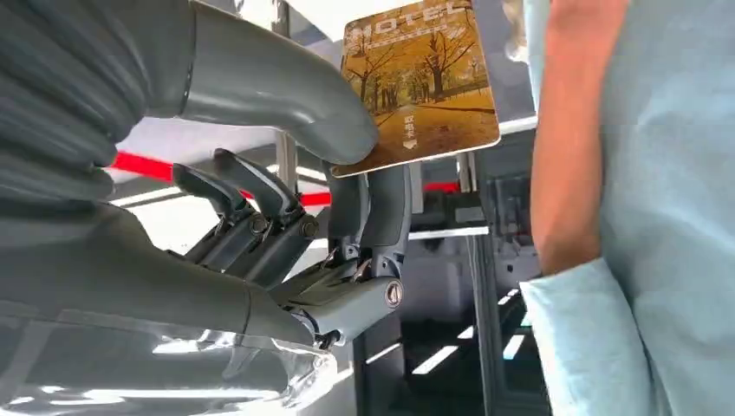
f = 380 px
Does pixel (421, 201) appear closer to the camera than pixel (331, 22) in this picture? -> no
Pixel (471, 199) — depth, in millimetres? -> 1147
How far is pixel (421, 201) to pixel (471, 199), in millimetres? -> 196
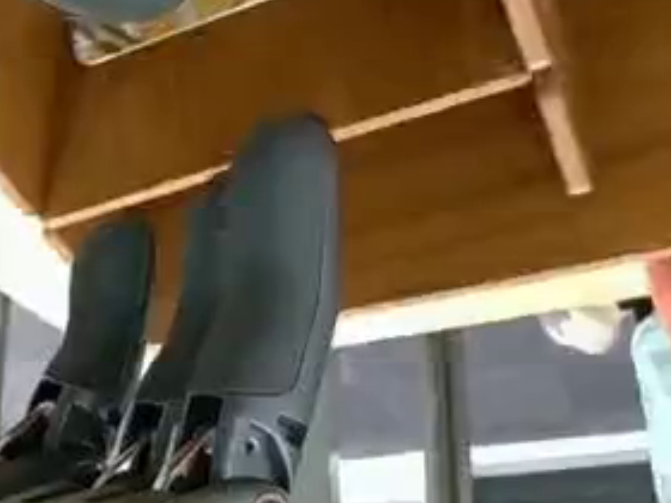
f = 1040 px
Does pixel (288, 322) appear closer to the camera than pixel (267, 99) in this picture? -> yes
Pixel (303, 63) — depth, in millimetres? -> 201
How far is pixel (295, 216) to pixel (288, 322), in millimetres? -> 14
